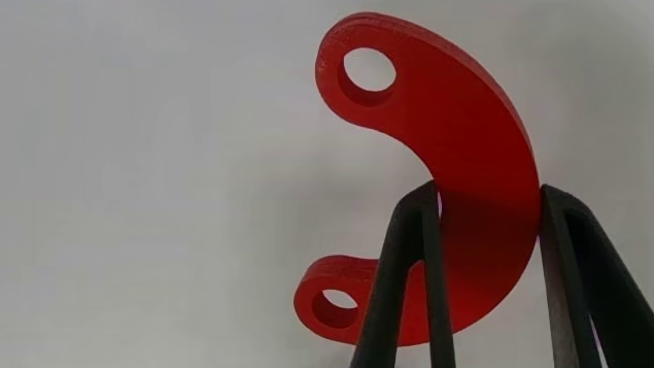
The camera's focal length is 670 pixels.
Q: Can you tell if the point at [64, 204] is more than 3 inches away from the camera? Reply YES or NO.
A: YES.
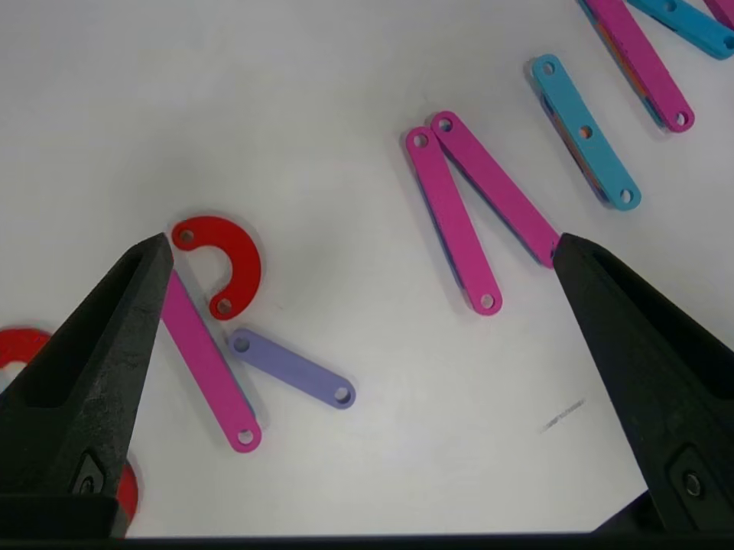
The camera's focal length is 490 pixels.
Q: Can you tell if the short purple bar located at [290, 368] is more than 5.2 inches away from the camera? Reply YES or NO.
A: YES.
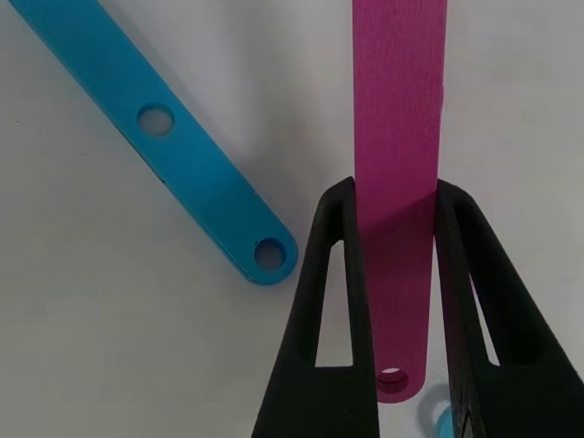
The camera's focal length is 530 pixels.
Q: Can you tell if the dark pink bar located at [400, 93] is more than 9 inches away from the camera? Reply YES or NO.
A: NO.
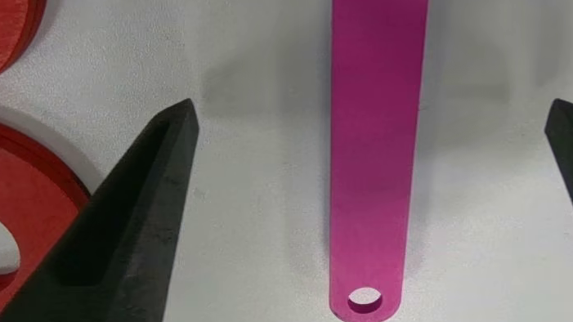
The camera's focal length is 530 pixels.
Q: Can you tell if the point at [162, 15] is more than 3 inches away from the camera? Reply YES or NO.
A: YES.
